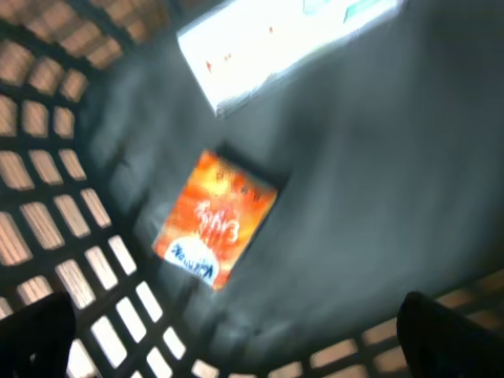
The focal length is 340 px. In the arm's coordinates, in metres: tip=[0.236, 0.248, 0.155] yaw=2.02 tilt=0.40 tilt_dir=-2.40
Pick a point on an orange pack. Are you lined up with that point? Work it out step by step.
Orange pack: at (225, 201)
Where the gripper would land: (253, 232)
Error right in the image: about -0.018 m
Error up in the image: about 0.019 m
Image right, in the arm's axes = (cos(yaw), sin(yaw)) = (cos(2.02), sin(2.02)) = (-0.434, 0.901)
Image up, in the arm's axes = (-sin(yaw), cos(yaw)) = (-0.901, -0.434)
Move = error right * image right + error up * image up = -0.018 * (-0.434, 0.901) + 0.019 * (-0.901, -0.434) = (-0.009, -0.024) m
Goal = tip + move = (0.236, 0.248) + (-0.009, -0.024) = (0.227, 0.224) m
Distance to move = sqrt((-0.009)^2 + (-0.024)^2) = 0.026 m
Lined up (within 0.02 m)? 0.026 >= 0.02, so no
